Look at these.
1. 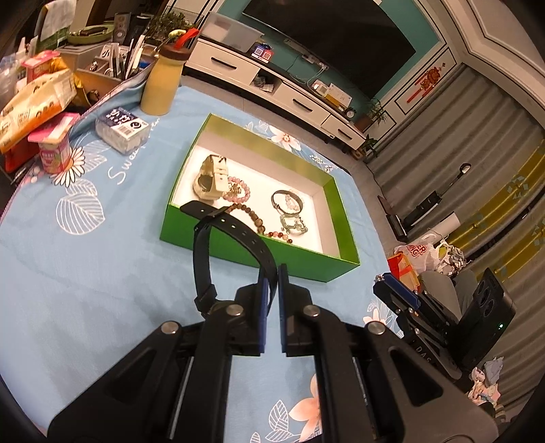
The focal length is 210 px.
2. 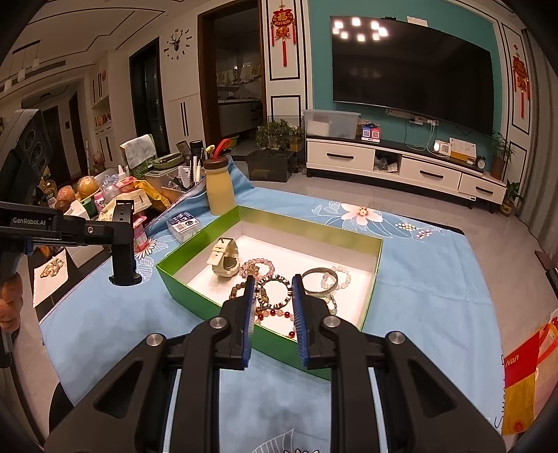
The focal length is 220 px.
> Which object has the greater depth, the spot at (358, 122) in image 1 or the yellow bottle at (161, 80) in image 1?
spot at (358, 122) in image 1
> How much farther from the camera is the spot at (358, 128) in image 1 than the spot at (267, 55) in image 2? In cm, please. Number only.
54
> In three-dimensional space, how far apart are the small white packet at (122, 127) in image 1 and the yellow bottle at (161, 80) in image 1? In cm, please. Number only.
13
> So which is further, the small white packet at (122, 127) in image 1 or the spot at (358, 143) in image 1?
spot at (358, 143) in image 1
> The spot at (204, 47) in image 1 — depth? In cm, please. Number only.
120
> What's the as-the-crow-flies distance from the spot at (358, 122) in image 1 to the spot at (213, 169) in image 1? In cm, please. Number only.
246
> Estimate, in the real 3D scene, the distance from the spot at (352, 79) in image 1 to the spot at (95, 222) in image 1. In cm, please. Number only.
241
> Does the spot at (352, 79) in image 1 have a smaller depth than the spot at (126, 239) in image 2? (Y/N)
N
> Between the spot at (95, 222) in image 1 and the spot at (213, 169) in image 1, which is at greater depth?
spot at (213, 169) in image 1
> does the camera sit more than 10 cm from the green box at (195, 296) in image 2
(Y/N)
Y
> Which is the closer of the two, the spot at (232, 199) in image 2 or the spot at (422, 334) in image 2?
spot at (422, 334) in image 2
